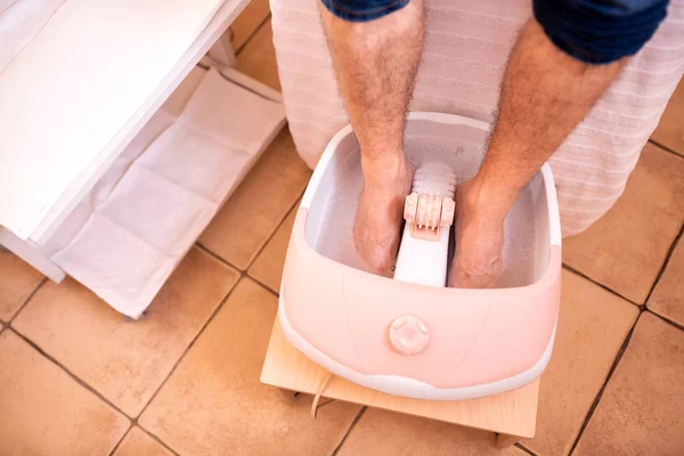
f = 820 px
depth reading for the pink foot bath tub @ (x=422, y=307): 3.4 feet
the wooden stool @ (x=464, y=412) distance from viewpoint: 3.7 feet
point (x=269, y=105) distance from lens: 5.0 feet
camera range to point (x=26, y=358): 4.7 feet
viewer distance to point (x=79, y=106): 4.0 feet
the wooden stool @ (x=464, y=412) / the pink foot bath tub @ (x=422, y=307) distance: 0.7 feet
